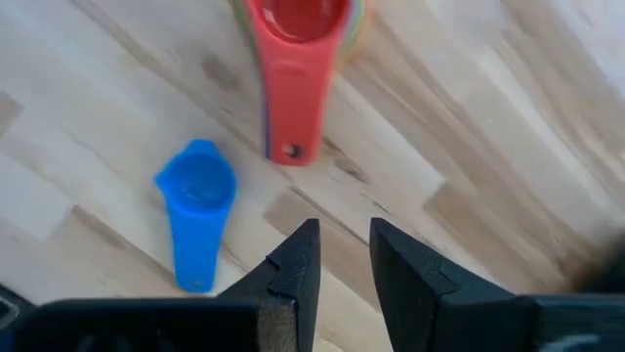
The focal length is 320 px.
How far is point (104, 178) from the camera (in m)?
0.252
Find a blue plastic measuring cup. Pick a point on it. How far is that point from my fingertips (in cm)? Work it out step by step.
Where the fingertips would meet: at (348, 230), depth ≈ 10.9 cm
Blue plastic measuring cup: at (197, 214), depth ≈ 24.4 cm
Forward = object depth - fingertip depth = 24.4 - 10.9 = 13.5 cm
Right of the fingertips ≈ -10.4 cm
Down from the fingertips ≈ 1.1 cm
Total distance = √(forward² + right² + down²) = √(13.5² + (-10.4)² + 1.1²) = 17.1 cm
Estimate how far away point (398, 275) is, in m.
0.078
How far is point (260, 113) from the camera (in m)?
0.256
